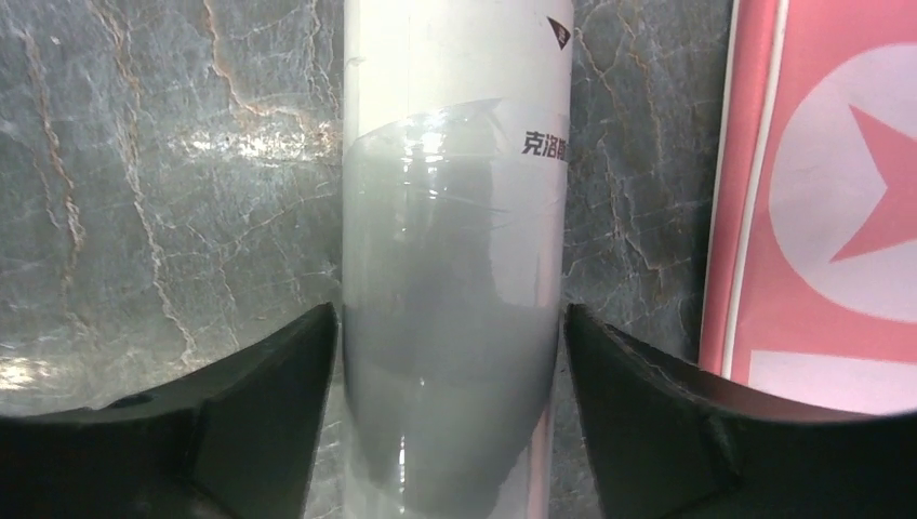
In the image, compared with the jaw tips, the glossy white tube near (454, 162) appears higher.
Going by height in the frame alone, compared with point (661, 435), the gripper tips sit higher.
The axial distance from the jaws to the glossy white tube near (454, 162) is 0.8 cm.
